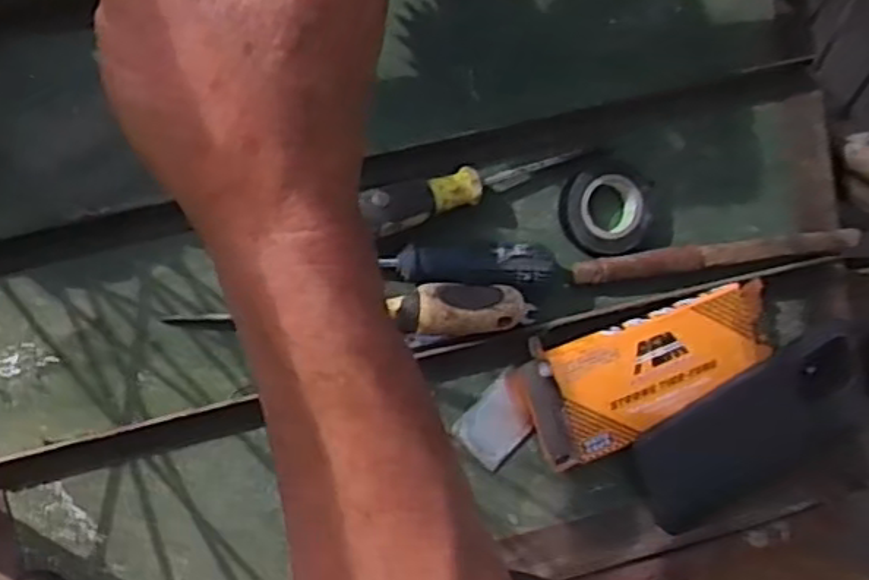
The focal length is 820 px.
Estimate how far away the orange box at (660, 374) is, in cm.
50.9
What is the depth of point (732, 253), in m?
0.51
